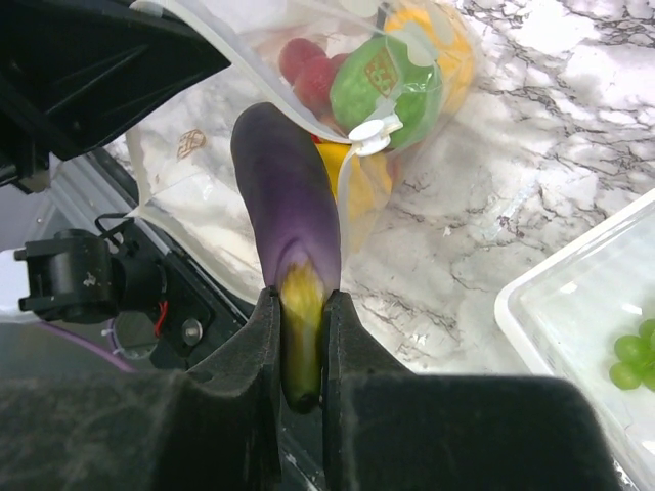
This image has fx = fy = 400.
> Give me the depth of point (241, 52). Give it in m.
~0.153 meters.
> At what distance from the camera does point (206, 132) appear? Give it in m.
~0.486 meters.
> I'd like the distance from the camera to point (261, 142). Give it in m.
~0.195 meters.
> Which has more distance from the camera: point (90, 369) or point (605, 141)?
Point (90, 369).
